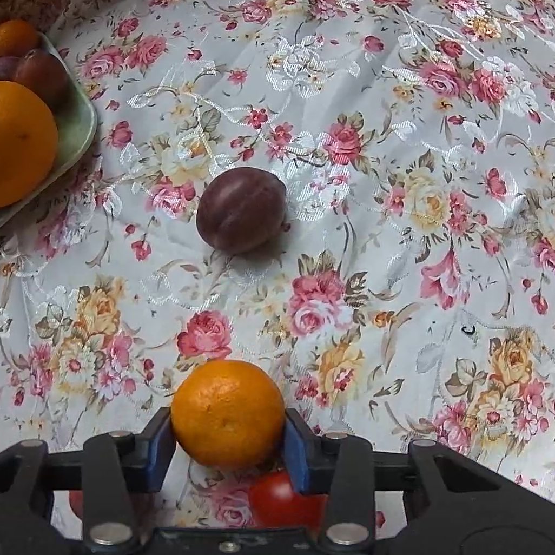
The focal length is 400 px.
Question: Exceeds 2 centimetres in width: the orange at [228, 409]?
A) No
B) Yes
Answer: B) Yes

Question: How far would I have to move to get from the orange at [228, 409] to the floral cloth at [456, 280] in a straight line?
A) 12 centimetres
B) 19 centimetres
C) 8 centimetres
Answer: A) 12 centimetres

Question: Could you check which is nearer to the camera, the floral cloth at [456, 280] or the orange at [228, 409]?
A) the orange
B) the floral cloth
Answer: A) the orange

